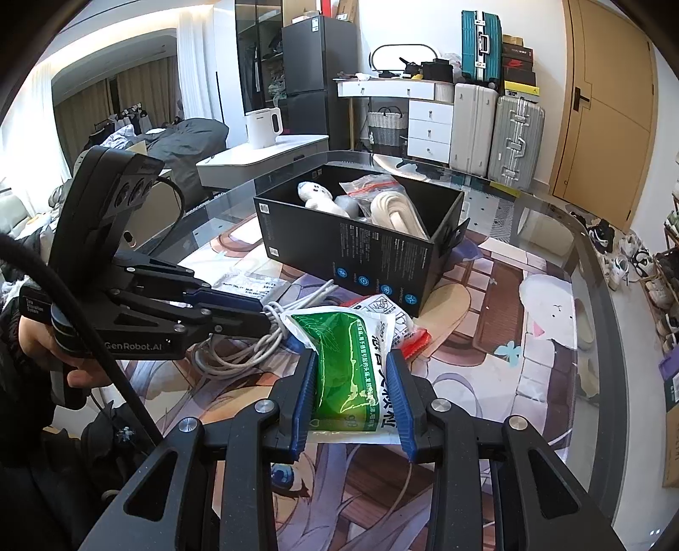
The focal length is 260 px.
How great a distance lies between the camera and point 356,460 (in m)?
0.133

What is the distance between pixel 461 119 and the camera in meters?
1.388

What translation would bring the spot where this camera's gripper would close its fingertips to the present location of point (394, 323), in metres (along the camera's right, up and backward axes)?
(0.023, 0.020, -0.020)

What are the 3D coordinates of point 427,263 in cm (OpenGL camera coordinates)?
(5.2, 2.1, -17.3)

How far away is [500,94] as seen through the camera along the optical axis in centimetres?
116.0

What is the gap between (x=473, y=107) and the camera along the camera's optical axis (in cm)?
127.8

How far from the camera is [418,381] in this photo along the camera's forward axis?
9.4 centimetres

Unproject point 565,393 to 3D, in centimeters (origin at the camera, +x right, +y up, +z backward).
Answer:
(17.3, -8.1, -14.7)

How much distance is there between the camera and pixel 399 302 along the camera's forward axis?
0.212m

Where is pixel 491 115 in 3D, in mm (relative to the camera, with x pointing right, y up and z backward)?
(929, 1193, -1248)

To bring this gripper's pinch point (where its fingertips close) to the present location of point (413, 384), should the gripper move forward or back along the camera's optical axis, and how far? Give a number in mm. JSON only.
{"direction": "back", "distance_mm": 38}

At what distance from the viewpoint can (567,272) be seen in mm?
262

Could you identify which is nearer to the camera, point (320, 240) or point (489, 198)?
point (320, 240)

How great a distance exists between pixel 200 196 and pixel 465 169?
192.2 cm

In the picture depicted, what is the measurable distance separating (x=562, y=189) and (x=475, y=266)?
90.27 inches

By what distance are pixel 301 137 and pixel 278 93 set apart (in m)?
1.414

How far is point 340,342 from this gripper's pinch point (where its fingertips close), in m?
0.016

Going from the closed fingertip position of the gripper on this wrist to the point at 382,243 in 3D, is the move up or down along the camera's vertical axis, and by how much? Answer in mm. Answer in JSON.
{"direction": "up", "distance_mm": 72}

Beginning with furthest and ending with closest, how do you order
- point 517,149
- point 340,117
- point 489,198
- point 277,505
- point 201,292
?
point 340,117
point 517,149
point 489,198
point 201,292
point 277,505

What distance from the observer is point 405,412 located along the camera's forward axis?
80mm

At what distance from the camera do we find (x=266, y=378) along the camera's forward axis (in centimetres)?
17.4

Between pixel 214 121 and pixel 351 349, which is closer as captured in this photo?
pixel 351 349

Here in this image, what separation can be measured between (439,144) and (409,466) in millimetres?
2028

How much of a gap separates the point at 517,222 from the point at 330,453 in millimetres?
426

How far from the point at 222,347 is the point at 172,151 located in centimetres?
183.9

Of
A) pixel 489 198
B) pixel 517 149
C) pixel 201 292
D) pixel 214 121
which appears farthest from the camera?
pixel 214 121

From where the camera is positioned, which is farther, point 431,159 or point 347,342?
point 431,159
